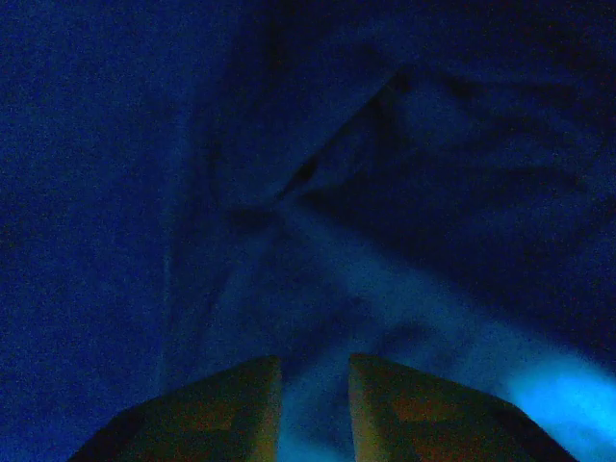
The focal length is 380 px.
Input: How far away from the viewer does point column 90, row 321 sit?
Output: 16.7 cm
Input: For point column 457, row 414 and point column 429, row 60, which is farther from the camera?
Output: Point column 429, row 60
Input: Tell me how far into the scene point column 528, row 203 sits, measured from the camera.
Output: 13.8 cm
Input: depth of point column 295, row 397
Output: 13.8 cm
